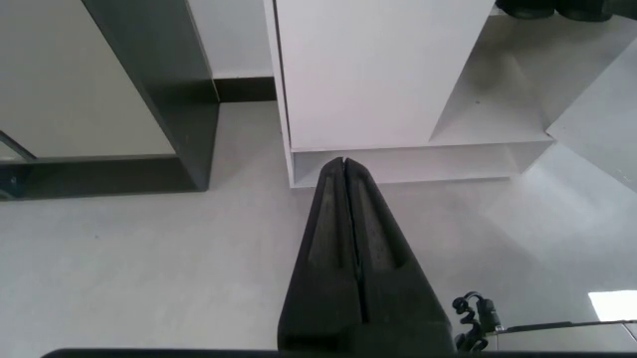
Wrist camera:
(1) Estimate depth: point (69, 146). Measure in mm. Digits only.
Solution: 509
(2) So how far is point (561, 275) from point (159, 90)? Measure in mm. Digits only.
Solution: 747
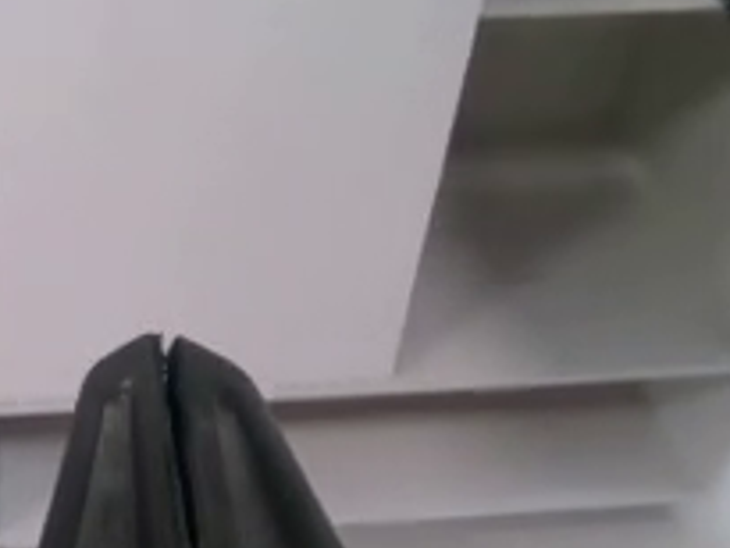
(3) Estimate depth: point (689, 421). Measure in mm. Digits only.
Solution: 831
(4) So how far is point (450, 243) from point (62, 1)? Measure in mm. Digits only.
Solution: 364
